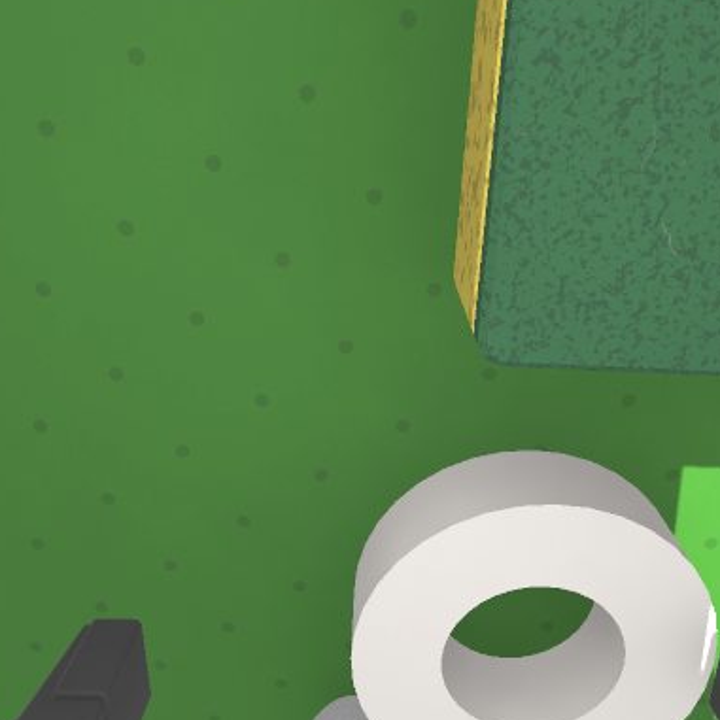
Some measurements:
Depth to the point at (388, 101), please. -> Approx. 11.5 cm
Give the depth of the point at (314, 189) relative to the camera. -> Approx. 12.0 cm
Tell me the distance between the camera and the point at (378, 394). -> Approx. 13.1 cm
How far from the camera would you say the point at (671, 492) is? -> Approx. 13.7 cm
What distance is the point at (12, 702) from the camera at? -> Approx. 15.7 cm
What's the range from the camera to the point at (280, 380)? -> Approx. 13.1 cm
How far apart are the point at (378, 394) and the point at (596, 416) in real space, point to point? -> Approx. 3.9 cm
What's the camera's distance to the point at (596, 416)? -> Approx. 13.2 cm
